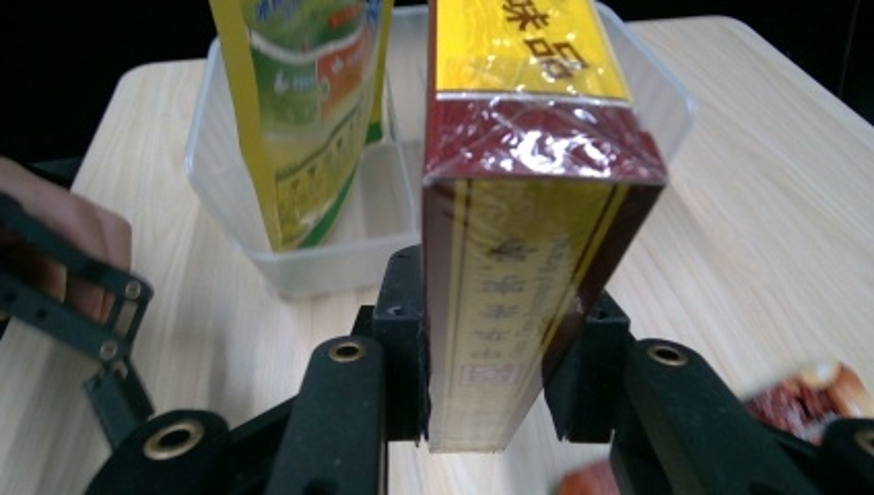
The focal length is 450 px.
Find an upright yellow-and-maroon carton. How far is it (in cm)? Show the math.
Pixel: (526, 256)
Opposite edges: (423, 226), (640, 226)
Apparent size = 640 - 423 = 217 px
Actual size ≈ 2.4 cm
Depth = focal length × actual size / apparent size = 450 × 2.4 / 217 = 5.0 cm
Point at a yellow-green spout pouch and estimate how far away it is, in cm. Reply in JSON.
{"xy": [310, 114], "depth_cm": 18.2}
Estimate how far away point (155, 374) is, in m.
0.227
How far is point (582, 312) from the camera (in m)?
0.065
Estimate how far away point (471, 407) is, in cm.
9.2
